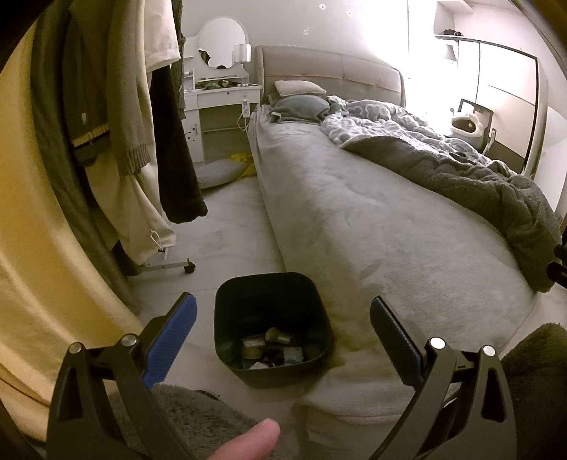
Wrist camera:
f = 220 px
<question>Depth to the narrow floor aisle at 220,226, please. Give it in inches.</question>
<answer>42.6 inches</answer>
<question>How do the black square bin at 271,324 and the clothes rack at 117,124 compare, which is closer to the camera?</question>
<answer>The clothes rack</answer>
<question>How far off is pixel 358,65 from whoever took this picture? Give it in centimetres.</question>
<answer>147.1 centimetres</answer>
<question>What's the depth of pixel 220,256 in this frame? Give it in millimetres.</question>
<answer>918 millimetres</answer>
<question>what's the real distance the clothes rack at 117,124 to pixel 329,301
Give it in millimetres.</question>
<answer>513 millimetres</answer>
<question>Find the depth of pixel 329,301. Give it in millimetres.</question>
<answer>395 millimetres</answer>
